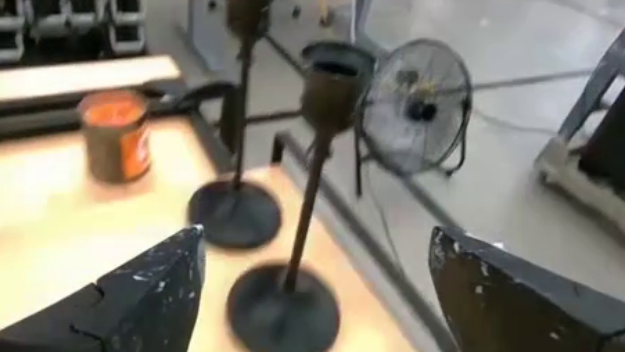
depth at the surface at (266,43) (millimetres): 2750
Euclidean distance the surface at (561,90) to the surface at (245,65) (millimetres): 3275
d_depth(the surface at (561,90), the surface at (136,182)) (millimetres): 2504
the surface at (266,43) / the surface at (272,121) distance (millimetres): 847
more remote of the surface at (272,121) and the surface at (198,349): surface at (272,121)
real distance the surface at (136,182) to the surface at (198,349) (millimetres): 336
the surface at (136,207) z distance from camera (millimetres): 504
